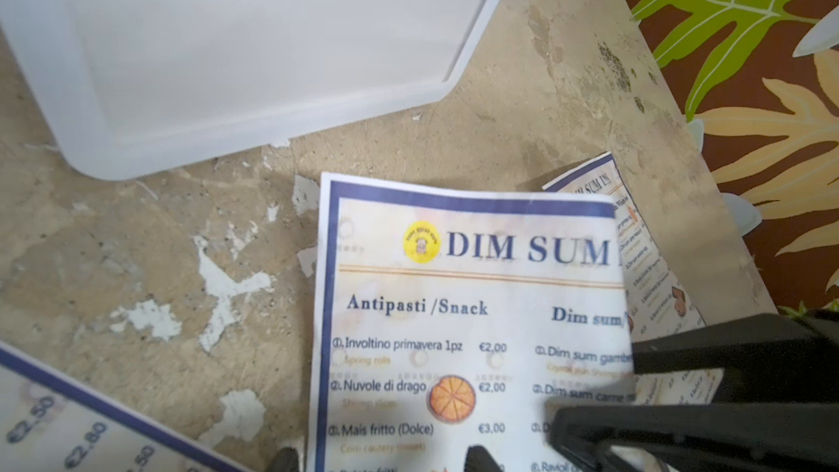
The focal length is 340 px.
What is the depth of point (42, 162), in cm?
9.2
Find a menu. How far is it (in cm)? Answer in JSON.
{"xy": [472, 326], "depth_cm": 11.7}
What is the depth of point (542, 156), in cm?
22.8
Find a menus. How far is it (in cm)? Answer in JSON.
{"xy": [663, 313], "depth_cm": 25.0}
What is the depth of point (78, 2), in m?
0.066
